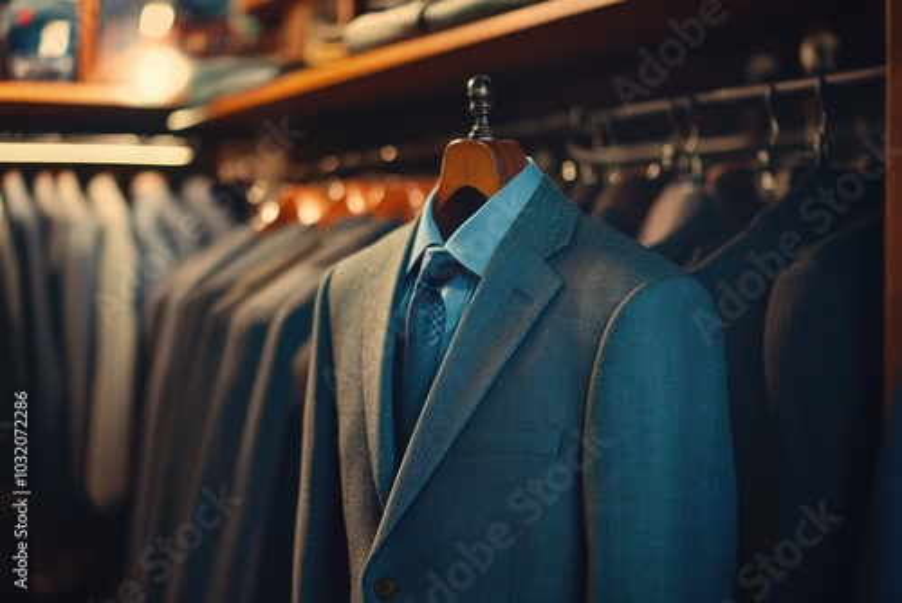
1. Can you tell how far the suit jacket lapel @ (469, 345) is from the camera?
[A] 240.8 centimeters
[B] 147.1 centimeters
B
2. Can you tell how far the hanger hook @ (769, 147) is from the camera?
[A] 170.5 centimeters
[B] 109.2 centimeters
A
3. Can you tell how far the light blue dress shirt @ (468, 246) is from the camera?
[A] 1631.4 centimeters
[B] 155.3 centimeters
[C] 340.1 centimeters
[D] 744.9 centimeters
B
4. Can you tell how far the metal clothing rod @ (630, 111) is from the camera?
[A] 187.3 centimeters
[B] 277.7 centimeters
A
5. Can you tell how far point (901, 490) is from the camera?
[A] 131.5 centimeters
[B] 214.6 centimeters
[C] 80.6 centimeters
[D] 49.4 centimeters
A
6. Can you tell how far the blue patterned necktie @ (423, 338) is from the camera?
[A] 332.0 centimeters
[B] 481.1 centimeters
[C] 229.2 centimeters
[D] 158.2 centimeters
D
